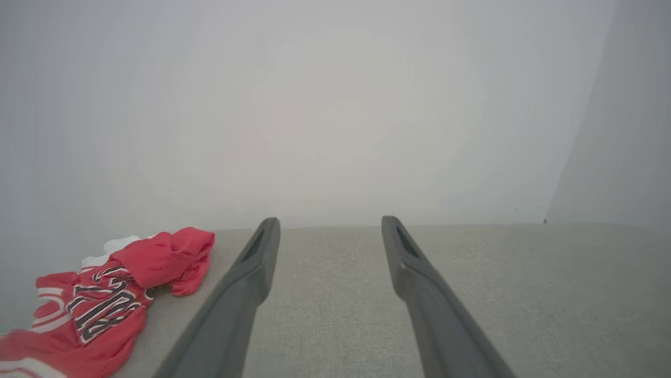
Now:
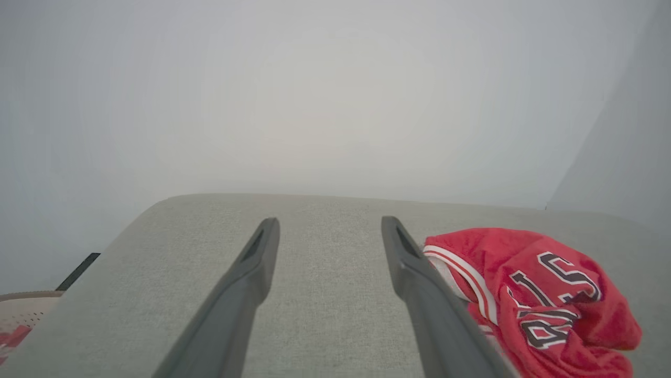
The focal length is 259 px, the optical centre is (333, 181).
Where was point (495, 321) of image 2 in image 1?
hidden
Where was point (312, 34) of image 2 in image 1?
[278, 75]
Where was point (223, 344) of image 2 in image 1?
on the gripper
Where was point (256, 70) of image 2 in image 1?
[229, 112]
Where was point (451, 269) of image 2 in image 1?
hidden
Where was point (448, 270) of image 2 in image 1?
hidden
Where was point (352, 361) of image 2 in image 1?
out of view
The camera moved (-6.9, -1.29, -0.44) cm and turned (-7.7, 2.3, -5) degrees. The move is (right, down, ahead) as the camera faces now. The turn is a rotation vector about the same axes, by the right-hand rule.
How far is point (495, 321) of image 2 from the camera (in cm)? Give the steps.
In image 1: hidden, so can't triangulate
Depth by eye ≈ 23.3 cm
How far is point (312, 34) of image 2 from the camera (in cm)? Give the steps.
In image 1: (278, 75)
Lens distortion: small
With the camera's turn undone = (278, 75) rotated by (7.7, -2.3, 5) degrees = (275, 25)
Shift in x = 275 − 312 = -37 px
Pixels from centre = 275 − 333 = -58 px
Depth = (focal length × move right − pixels from centre × move ahead) / shift = (259 × (-6.9) − (-58) × (-0.44)) / (-37) = (-1787.1 − 25.52) / (-37) = -1812.62 / (-37) = 49.0 cm
